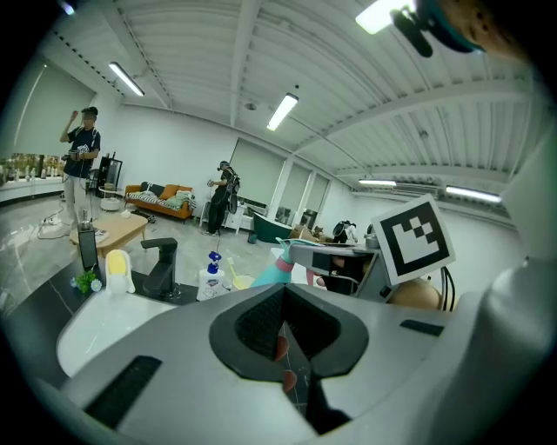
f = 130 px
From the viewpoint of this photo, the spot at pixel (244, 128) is 299.7 centimetres away.
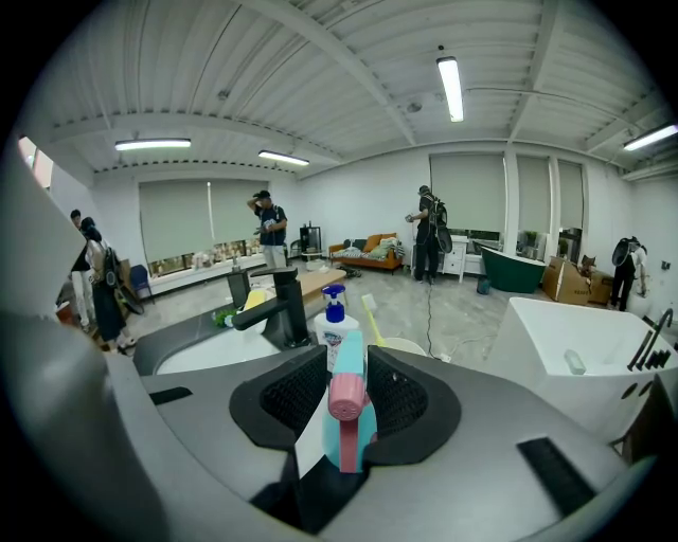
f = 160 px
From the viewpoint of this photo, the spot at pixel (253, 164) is 352.2 centimetres away.
